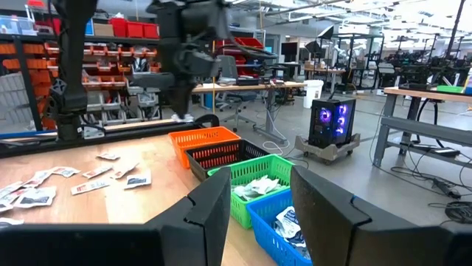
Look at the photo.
Aligning with the blue bin near (264, 209). Lateral correction? Vertical correction (millimetres)? Count left and up as positive.
[-27, -156]
How far ahead along the tool axis is the blue bin near (264, 209) from the TCP (millimetres)?
176
